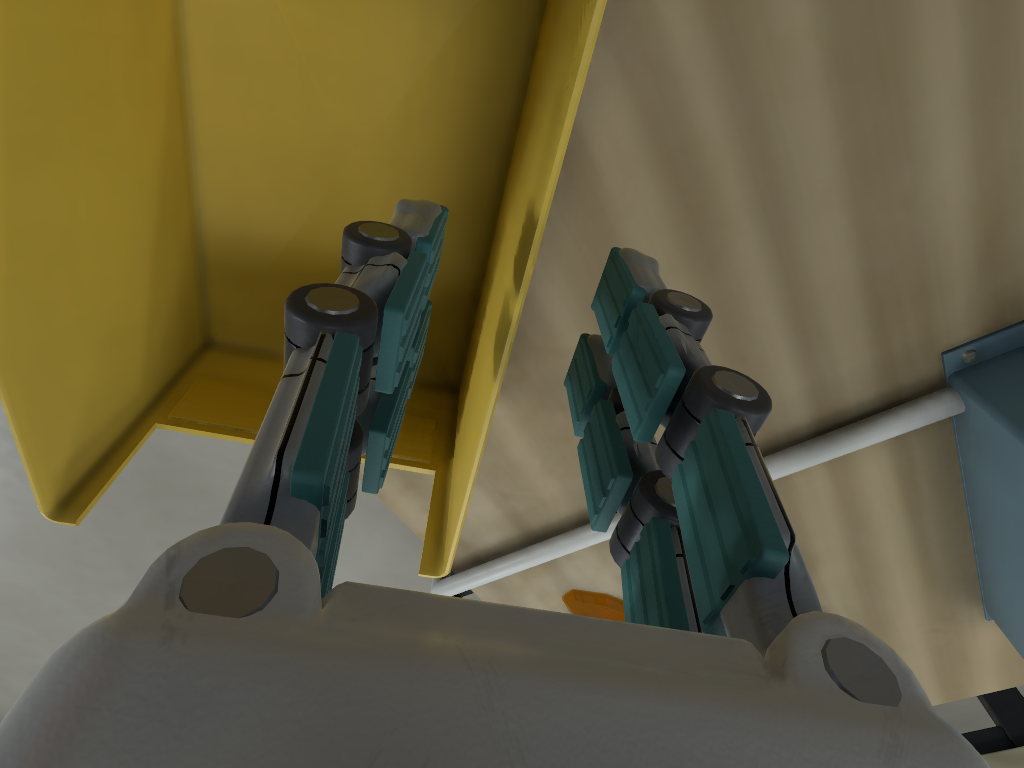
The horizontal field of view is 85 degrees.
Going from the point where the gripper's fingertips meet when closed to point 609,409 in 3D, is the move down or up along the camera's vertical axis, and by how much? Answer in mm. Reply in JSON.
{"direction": "down", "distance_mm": 19}

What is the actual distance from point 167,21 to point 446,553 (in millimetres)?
229

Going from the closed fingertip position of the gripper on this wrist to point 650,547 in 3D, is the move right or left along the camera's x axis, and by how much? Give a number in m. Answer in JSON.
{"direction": "right", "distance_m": 0.027}

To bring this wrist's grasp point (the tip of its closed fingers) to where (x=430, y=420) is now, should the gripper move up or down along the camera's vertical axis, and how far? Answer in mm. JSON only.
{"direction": "down", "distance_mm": 32}

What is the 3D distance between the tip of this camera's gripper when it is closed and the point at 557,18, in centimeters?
10.2

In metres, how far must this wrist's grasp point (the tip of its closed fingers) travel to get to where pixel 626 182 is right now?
0.145

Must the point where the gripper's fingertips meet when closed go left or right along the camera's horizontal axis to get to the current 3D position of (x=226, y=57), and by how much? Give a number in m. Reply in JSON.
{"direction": "left", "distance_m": 0.115}

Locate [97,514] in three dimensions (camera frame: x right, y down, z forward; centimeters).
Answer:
(-108.7, 34.2, 146.8)

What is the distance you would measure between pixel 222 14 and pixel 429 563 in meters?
0.230

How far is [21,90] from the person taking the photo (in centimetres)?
15.5

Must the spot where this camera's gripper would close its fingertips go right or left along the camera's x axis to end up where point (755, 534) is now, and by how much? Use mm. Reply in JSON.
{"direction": "right", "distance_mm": 32}

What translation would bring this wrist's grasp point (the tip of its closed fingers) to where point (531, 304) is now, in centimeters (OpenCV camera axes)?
(1.0, -2.9, 14.4)

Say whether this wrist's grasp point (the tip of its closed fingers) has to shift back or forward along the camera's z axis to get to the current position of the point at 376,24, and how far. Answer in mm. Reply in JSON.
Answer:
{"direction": "forward", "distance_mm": 71}

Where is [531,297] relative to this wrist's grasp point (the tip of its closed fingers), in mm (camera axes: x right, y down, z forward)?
(10, -32, 142)

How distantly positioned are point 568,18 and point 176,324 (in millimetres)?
221

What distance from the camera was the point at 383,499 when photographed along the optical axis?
37.4 centimetres

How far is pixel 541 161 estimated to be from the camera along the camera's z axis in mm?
149

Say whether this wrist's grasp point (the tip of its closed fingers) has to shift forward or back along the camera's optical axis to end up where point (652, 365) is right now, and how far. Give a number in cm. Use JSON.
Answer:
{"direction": "back", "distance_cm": 3.8}

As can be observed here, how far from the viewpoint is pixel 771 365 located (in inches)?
12.36

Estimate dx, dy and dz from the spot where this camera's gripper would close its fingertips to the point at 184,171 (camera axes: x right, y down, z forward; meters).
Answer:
(-0.143, -0.080, 0.097)
